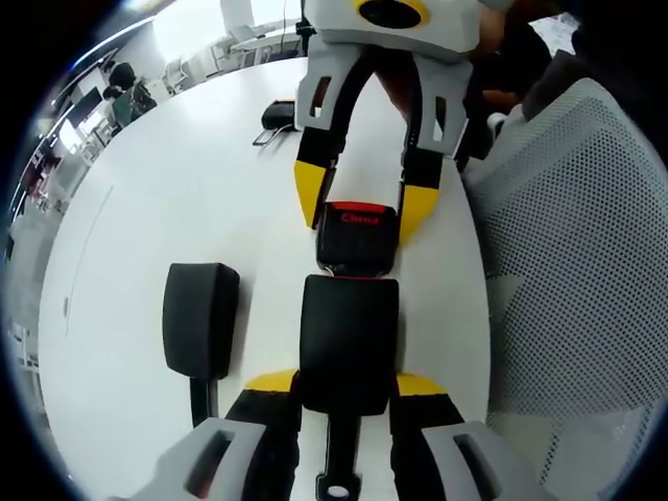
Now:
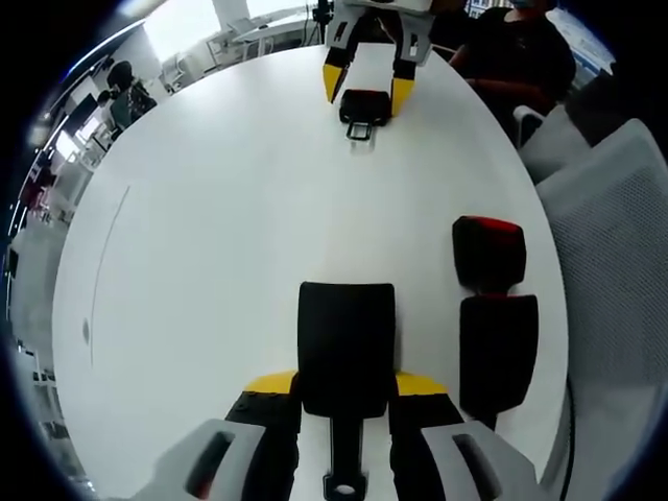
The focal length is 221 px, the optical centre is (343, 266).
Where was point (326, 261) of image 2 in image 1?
[215, 248]
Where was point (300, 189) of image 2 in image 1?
[215, 191]
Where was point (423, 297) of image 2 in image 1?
[283, 283]
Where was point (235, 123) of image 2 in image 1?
[193, 136]
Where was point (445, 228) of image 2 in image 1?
hidden
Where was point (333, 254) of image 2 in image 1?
[221, 242]
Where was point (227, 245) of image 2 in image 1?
[160, 236]
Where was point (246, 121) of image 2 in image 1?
[201, 134]
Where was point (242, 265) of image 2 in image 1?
[166, 251]
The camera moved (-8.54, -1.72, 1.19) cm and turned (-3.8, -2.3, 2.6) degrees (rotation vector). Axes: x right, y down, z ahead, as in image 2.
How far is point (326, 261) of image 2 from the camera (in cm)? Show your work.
Same point in image 1: (215, 248)
Lens distortion: too large to triangulate
Depth by eye ≈ 14.7 cm
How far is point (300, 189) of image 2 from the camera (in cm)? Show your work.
Same point in image 1: (215, 191)
Lens distortion: too large to triangulate
Depth by eye ≈ 16.8 cm
